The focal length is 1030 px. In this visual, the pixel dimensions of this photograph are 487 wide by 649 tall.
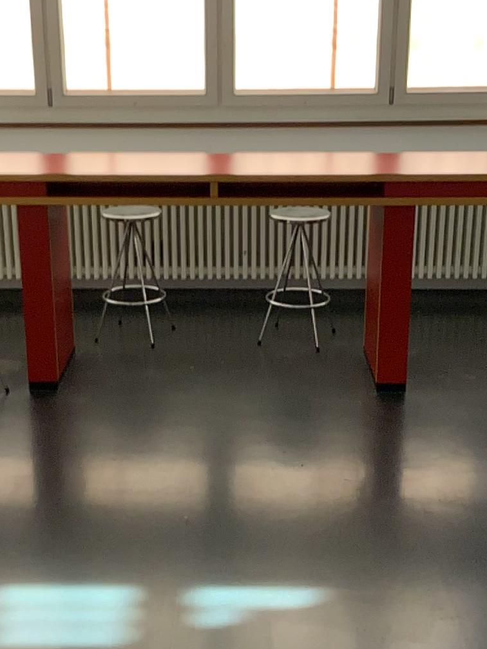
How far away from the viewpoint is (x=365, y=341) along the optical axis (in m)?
4.14

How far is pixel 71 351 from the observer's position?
4.60m

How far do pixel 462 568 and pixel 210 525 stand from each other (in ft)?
2.46

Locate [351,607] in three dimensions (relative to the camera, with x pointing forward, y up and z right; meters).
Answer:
(2.75, -0.74, 0.28)

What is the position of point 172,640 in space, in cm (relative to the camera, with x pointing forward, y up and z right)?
(259, -79, -18)

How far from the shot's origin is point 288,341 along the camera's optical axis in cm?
476

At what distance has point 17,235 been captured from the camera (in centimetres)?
404

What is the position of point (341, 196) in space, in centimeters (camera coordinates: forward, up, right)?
(399, 49, 38)

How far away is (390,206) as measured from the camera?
4000mm

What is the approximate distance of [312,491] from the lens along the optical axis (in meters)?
3.38

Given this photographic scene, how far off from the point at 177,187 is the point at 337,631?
1.91 meters

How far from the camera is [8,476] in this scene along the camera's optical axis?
135 inches

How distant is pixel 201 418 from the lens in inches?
155

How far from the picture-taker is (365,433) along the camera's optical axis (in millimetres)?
3812
